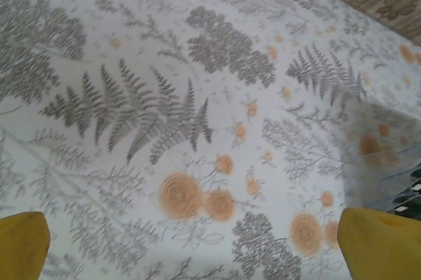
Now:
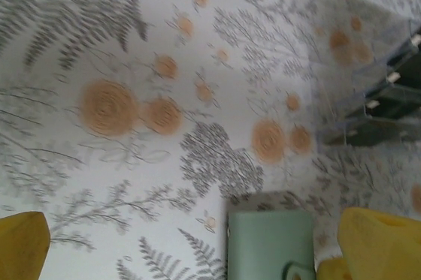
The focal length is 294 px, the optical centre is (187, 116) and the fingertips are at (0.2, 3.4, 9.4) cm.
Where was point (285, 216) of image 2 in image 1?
out of view
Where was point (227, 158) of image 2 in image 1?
[270, 246]
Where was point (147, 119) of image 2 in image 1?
[208, 207]
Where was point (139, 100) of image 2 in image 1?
[203, 190]
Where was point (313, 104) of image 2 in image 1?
[345, 202]
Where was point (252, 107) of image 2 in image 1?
[292, 202]
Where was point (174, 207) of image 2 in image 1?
out of view
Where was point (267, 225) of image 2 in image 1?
out of view
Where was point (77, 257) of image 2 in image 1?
out of view
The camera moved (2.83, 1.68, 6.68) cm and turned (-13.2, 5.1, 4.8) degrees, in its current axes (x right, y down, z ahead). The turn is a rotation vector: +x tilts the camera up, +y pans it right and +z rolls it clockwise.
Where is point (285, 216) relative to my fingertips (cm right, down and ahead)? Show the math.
In image 1: out of view, so can't triangulate
Depth by eye ≈ 23.2 cm
Right of the camera = (x − centre x) × depth / focal length = (285 − 187) × 23.2 / 294 = 7.7 cm
Down from the camera = (y − centre y) × depth / focal length = (216 − 116) × 23.2 / 294 = 7.9 cm
Offset = (right, down, depth) − fingertips = (7.7, 7.9, 23.2) − (0.2, 3.4, 9.4) = (7.5, 4.5, 13.8) cm
Between the fingers? no
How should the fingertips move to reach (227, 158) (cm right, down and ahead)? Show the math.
In image 1: (270, 246)
Lens distortion: small
Without the rotation = (270, 246) rotated by (13.2, -5.1, -4.8) degrees = (245, 164)
Parallax in x = 245 − 227 = 18 px
Pixels from centre = 245 − 187 = 58 px
Depth = (focal length × move right − pixels from centre × move ahead) / parallax = (294 × 2.83 − 58 × 6.68) / 18 = (832.02 − 387.44) / 18 = 444.58 / 18 = 24.7 cm
Right of the camera = (x − centre x) × depth / focal length = (227 − 187) × 24.7 / 294 = 3.4 cm
Down from the camera = (y − centre y) × depth / focal length = (158 − 116) × 24.7 / 294 = 3.5 cm
Offset = (right, down, depth) − fingertips = (3.4, 3.5, 24.7) − (0.2, 3.4, 9.4) = (3.2, 0.1, 15.3) cm
Between the fingers? no
